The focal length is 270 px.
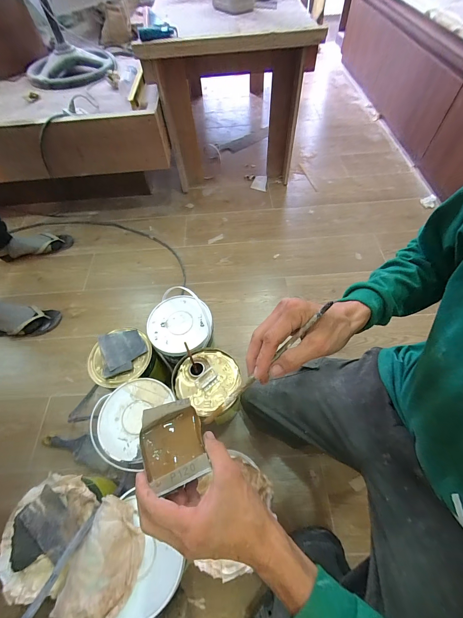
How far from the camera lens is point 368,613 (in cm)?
23.2

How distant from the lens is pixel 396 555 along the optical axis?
1.071 ft

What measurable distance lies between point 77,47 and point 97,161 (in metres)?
0.68

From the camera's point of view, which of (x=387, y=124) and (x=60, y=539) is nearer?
(x=60, y=539)

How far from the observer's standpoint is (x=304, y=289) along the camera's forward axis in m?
1.01

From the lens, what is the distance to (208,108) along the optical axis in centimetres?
189.0

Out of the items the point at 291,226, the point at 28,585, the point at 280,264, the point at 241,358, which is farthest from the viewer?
the point at 291,226

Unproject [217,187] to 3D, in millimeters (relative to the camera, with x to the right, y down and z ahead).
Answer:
(-73, -621, 1360)

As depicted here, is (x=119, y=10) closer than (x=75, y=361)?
No

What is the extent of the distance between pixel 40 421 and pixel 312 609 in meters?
0.87

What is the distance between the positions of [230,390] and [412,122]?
5.839 feet

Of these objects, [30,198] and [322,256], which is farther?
[30,198]

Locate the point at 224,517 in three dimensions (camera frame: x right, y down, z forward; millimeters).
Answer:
(-6, 198, 252)

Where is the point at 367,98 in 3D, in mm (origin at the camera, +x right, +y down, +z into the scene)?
(942, -1453, 1834)

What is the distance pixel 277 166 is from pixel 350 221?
47.3 centimetres

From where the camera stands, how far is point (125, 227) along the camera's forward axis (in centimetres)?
125.2

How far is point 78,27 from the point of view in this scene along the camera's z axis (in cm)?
163.6

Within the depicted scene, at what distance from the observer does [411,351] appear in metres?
0.55

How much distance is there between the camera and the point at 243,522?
253 mm

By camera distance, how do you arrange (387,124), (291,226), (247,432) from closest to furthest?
(247,432) < (291,226) < (387,124)

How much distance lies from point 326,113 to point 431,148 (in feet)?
2.83

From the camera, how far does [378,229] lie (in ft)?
3.78

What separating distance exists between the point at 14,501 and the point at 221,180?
145.1 cm
